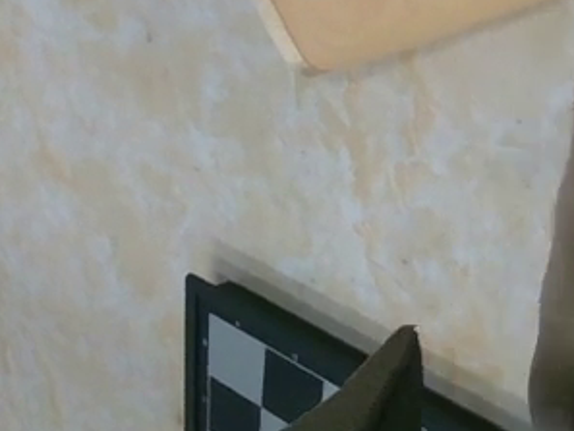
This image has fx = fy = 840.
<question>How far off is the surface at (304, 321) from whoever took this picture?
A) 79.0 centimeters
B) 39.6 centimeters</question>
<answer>B</answer>
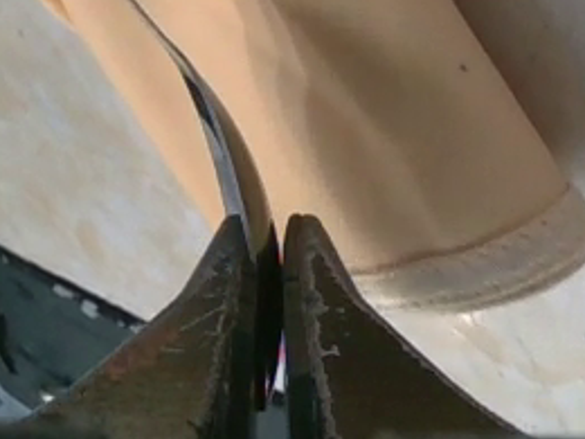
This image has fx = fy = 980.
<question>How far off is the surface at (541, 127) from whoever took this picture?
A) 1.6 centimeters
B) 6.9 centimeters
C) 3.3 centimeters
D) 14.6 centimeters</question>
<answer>D</answer>
